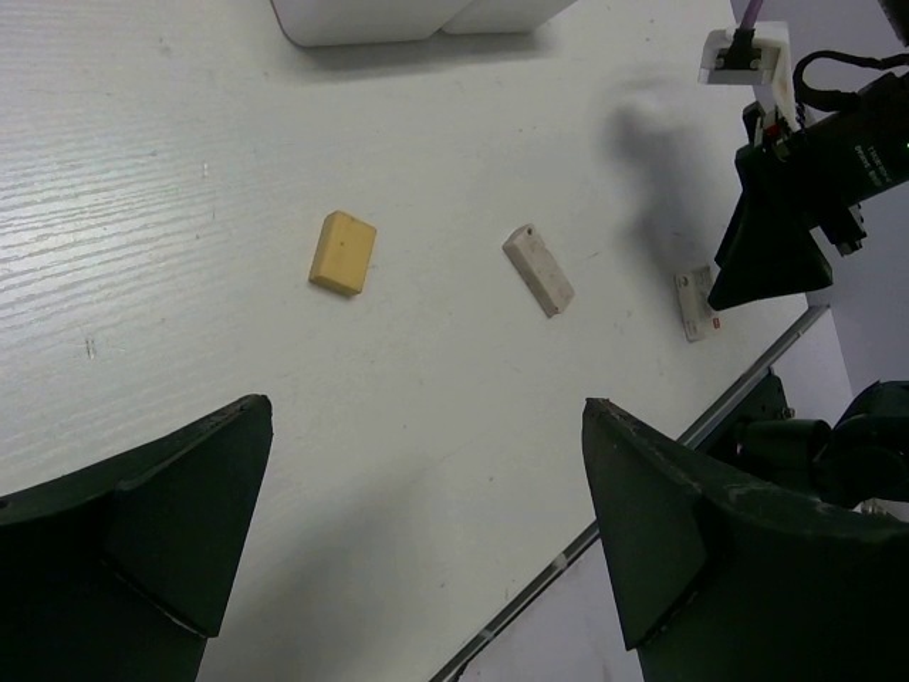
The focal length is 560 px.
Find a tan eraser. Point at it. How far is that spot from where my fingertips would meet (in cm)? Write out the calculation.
Where the fingertips would meet: at (423, 409), depth: about 14.9 cm
Tan eraser: at (344, 253), depth: about 24.8 cm
Ahead = object depth - fingertip depth = 24.8 - 14.9 = 9.9 cm
Right of the fingertips: about -3.9 cm
Down from the fingertips: about -5.8 cm
Distance = sqrt(ahead^2 + right^2 + down^2) = sqrt(9.9^2 + (-3.9)^2 + (-5.8)^2) = 12.1 cm
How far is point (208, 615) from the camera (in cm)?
11.2
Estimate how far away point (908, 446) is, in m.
0.36
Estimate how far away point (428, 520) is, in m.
0.28
